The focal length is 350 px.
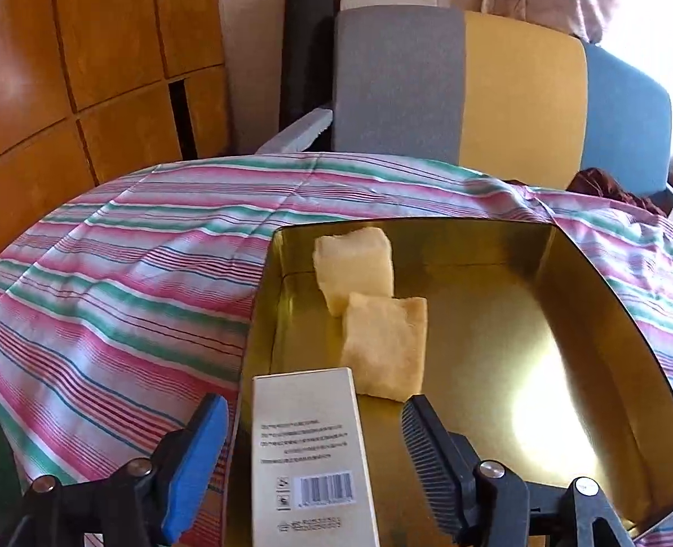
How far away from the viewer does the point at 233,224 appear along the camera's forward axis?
398 millimetres

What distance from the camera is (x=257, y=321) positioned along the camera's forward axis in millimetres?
209

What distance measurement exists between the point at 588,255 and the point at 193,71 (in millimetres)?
1202

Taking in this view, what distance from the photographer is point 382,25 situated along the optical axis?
806 millimetres

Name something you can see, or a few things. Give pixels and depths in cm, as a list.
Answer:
- barcode [324,490]: 11.8 cm

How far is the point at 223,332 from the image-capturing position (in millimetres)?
264

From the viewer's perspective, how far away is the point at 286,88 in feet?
3.284

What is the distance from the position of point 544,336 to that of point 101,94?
987mm

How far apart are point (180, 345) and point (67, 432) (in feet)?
0.390

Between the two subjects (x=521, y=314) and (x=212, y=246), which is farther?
(x=212, y=246)

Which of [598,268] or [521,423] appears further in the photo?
[598,268]

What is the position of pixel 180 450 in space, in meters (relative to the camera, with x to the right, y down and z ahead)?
(-0.041, 0.046, 0.075)

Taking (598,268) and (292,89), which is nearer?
(598,268)

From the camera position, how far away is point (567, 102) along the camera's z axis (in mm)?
730

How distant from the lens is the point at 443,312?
0.273m

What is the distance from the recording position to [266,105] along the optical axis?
1235 millimetres

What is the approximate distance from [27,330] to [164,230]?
0.700 ft

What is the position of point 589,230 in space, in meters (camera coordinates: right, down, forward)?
(0.348, -0.068, 0.380)
